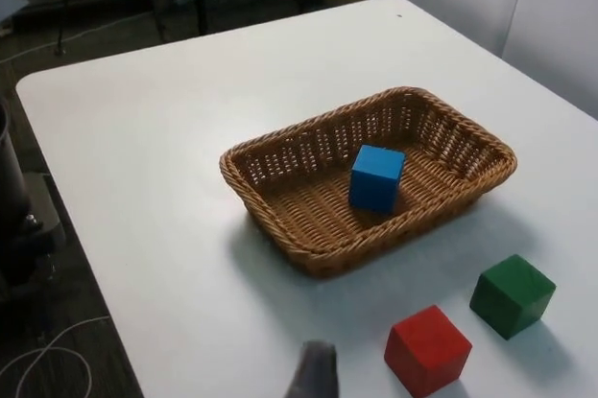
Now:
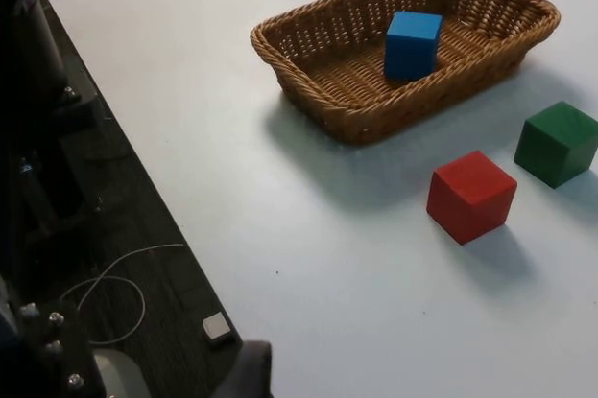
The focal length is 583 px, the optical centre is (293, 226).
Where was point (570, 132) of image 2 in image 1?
[523, 291]
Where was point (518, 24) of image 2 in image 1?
[477, 161]
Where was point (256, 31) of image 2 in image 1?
[226, 157]
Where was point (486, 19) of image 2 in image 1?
[446, 152]
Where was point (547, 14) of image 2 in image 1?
[505, 159]
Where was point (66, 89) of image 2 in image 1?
[28, 217]
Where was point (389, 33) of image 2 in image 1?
[354, 167]
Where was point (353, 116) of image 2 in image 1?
[317, 260]
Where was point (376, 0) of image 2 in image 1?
[344, 127]
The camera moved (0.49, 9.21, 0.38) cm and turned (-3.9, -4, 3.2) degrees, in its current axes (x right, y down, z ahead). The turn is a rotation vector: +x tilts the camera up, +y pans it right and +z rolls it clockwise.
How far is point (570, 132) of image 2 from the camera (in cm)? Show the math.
Same point in image 1: (523, 291)
Lens distortion: small
Without the rotation = (523, 291) rotated by (3.9, 4, -3.2) degrees = (573, 238)
Parallax in y = 238 - 132 = 106 px
Pixels from centre = 238 - 226 = 12 px
Depth = (focal length * move down - pixels from centre * move ahead) / parallax = (583 * 9.21 - 12 * 0.38) / 106 = (5369.43 - 4.56) / 106 = 5364.87 / 106 = 50.6 cm
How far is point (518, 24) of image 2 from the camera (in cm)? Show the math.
Same point in image 1: (477, 161)
Lens distortion: small
Without the rotation = (477, 161) rotated by (3.9, 4, -3.2) degrees = (520, 107)
Parallax in y = 107 - 24 = 83 px
Pixels from centre = 107 - 226 = -119 px
Depth = (focal length * move down - pixels from centre * move ahead) / parallax = (583 * 9.21 - (-119) * 0.38) / 83 = (5369.43 - (-45.22)) / 83 = 5414.65 / 83 = 65.2 cm
